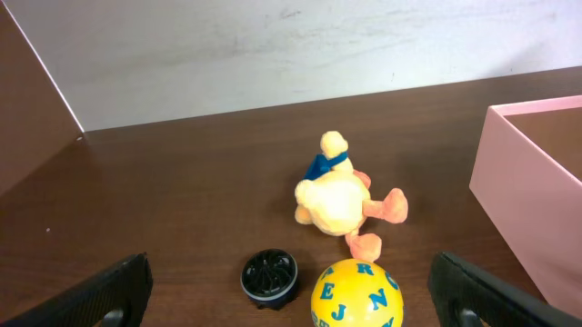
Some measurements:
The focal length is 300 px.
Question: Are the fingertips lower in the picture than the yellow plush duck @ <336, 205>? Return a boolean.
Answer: true

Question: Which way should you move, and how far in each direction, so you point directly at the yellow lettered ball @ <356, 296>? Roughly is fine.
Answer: 46 millimeters right and 102 millimeters down

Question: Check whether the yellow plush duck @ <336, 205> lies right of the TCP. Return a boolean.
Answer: true

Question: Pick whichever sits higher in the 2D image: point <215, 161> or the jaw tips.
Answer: point <215, 161>

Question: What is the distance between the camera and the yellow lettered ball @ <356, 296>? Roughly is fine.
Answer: 206 millimeters

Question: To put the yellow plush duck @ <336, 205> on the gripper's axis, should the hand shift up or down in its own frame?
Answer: down

